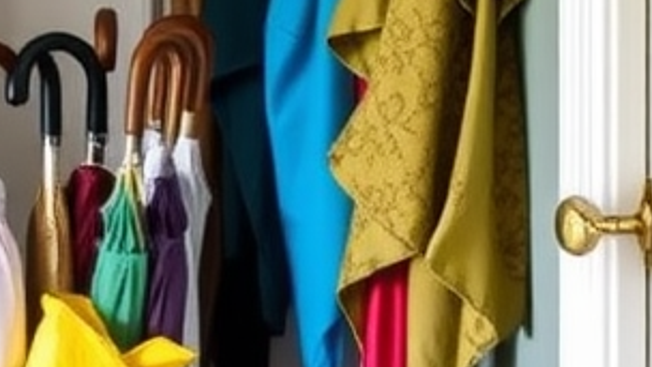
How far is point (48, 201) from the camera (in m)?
2.562
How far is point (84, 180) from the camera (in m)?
2.584
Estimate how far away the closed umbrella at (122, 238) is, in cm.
250.4
